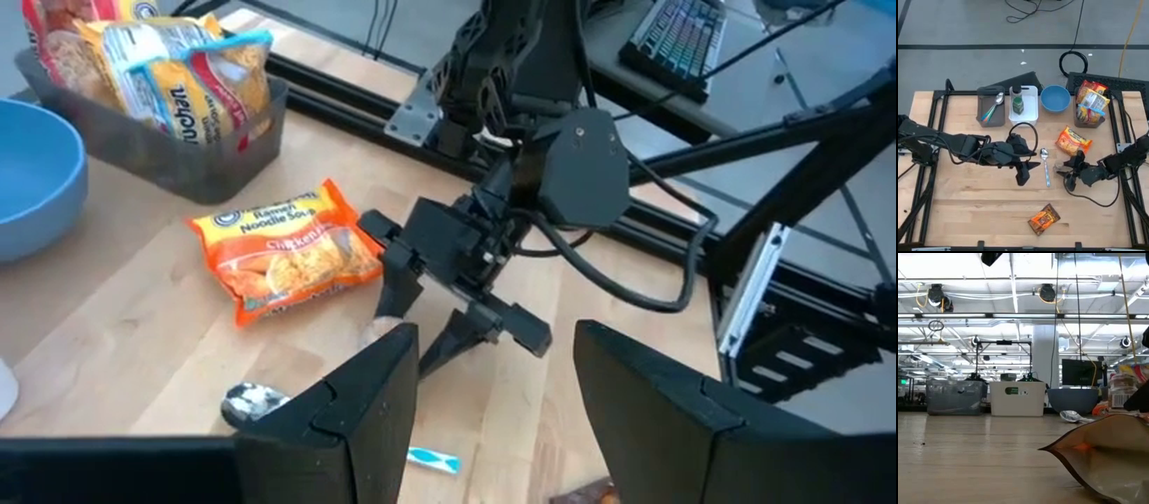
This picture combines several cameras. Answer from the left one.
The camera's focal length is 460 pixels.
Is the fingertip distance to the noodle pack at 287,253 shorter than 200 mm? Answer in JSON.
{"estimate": false}
